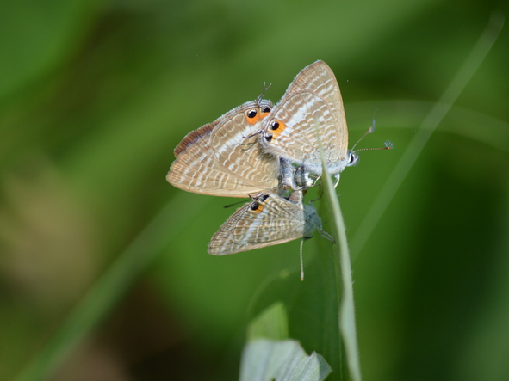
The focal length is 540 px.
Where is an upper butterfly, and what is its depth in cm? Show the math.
Position in the image: (301, 124)
Opposite edges: (301, 183), (311, 64)
Span in pixels = √((311 - 301)² + (183 - 64)²) = 119 px
Physical span ≈ 1.6 cm
Depth = focal length · physical span / span in pixels = 540 · 1.6 / 119 = 7.3 cm
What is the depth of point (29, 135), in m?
0.088
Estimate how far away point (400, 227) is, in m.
0.073
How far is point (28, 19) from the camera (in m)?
0.079
